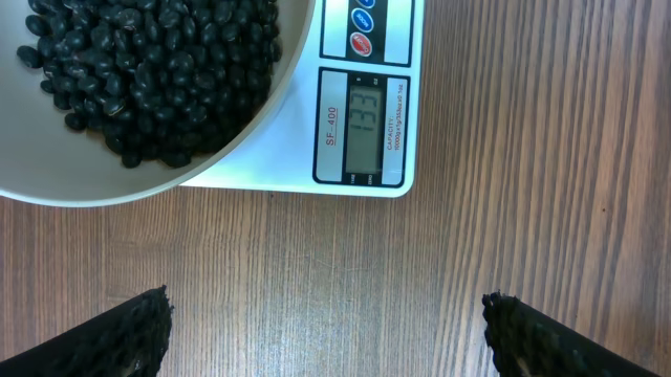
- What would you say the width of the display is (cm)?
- 2 centimetres
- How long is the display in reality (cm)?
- 5 centimetres
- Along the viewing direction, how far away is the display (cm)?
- 20 centimetres
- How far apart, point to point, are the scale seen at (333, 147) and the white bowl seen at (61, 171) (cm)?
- 13 centimetres
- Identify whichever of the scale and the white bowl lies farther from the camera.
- the scale
